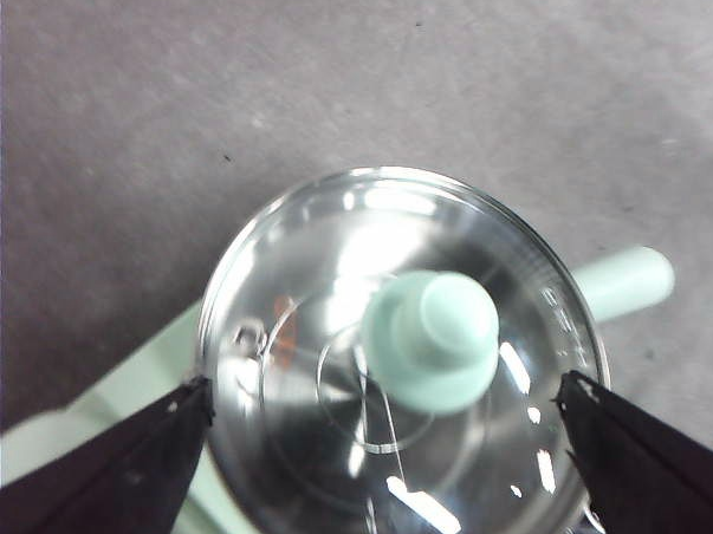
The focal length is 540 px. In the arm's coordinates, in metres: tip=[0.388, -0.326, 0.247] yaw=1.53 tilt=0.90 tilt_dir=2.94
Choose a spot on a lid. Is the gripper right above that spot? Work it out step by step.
Lid: at (402, 369)
Where the gripper would land: (345, 455)
Offset right in the image: about 0.014 m
Offset up in the image: about 0.021 m
Image right, in the arm's axes = (cos(yaw), sin(yaw)) = (cos(1.53), sin(1.53)) = (0.041, 0.999)
Image up, in the arm's axes = (-sin(yaw), cos(yaw)) = (-0.999, 0.041)
Move = offset right * image right + offset up * image up = 0.014 * (0.041, 0.999) + 0.021 * (-0.999, 0.041) = (-0.020, 0.015) m
New position = tip + move = (0.388, -0.326) + (-0.020, 0.015) = (0.368, -0.311) m
Length of the move = sqrt((-0.020)^2 + 0.015^2) = 0.025 m
Lined up (within 0.02 m)? 0.025 >= 0.02, so no
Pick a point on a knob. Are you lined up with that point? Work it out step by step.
Knob: at (432, 338)
Where the gripper would land: (345, 455)
Offset right in the image: about 0.019 m
Offset up in the image: about 0.025 m
Image right, in the arm's axes = (cos(yaw), sin(yaw)) = (cos(1.53), sin(1.53)) = (0.041, 0.999)
Image up, in the arm's axes = (-sin(yaw), cos(yaw)) = (-0.999, 0.041)
Move = offset right * image right + offset up * image up = 0.019 * (0.041, 0.999) + 0.025 * (-0.999, 0.041) = (-0.024, 0.020) m
New position = tip + move = (0.388, -0.326) + (-0.024, 0.020) = (0.364, -0.306) m
Length of the move = sqrt((-0.024)^2 + 0.020^2) = 0.031 m
Lined up (within 0.02 m)? 0.031 >= 0.02, so no
